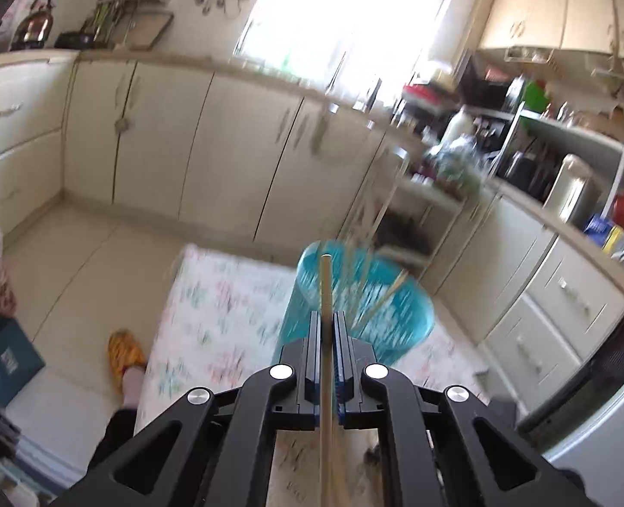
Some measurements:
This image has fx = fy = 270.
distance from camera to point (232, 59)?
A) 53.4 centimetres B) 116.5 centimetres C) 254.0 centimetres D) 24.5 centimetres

B

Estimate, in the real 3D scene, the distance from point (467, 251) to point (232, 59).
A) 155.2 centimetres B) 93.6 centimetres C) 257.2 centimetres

A

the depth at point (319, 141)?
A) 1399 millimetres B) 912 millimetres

B

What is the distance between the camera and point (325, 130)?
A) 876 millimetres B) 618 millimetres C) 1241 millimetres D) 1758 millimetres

A

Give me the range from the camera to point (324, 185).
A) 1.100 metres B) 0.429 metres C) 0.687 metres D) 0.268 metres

A

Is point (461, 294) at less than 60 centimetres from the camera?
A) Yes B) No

B

